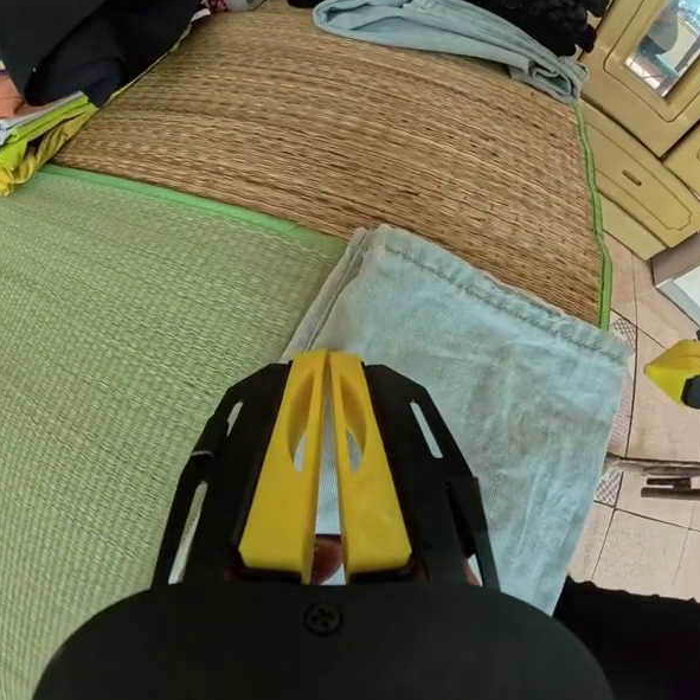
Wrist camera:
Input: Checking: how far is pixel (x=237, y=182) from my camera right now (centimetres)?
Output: 27.8
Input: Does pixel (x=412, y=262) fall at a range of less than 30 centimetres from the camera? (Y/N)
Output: Y
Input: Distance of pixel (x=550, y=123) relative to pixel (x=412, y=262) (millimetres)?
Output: 359
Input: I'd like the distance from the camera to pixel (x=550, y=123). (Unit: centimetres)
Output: 35.7
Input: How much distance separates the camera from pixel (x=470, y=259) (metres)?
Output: 0.277
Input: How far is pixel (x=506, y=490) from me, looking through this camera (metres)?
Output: 0.212
